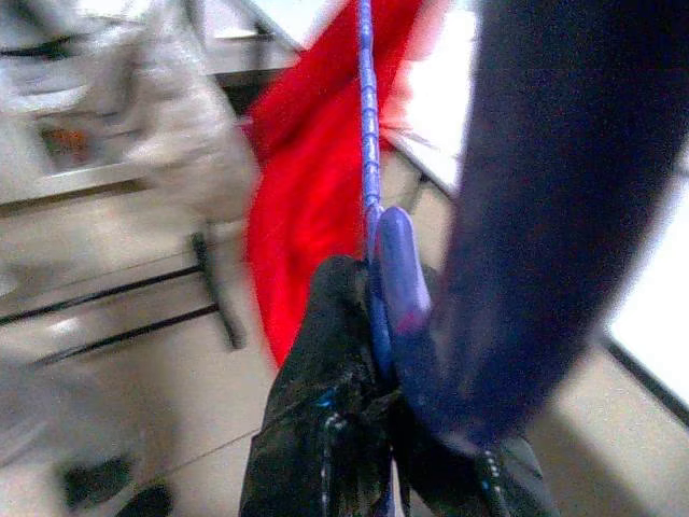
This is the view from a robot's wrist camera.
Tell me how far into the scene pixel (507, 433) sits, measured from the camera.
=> Maybe 6.4 cm.
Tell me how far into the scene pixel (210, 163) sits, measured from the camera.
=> Maybe 65.9 cm.
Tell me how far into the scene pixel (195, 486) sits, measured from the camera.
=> Maybe 80.5 cm.
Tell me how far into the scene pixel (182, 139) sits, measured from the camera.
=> Maybe 63.8 cm.
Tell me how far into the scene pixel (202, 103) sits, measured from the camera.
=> Maybe 60.3 cm.
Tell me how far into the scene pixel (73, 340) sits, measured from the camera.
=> Maybe 93.8 cm.
